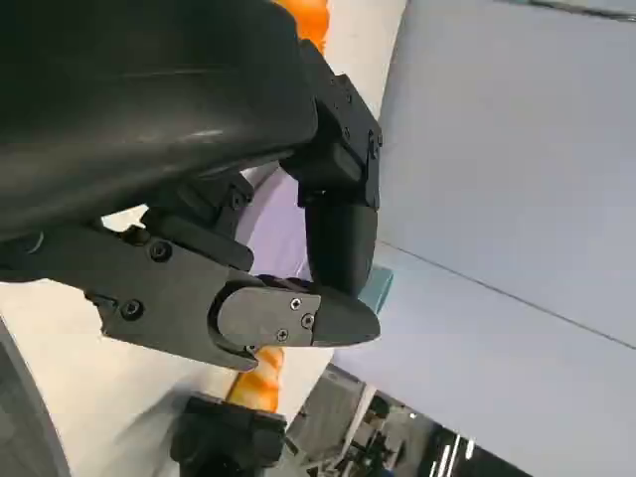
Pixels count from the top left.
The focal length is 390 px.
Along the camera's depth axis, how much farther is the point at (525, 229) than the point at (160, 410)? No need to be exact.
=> 211 mm
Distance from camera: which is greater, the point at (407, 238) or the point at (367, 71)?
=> the point at (407, 238)
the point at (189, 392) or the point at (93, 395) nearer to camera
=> the point at (93, 395)
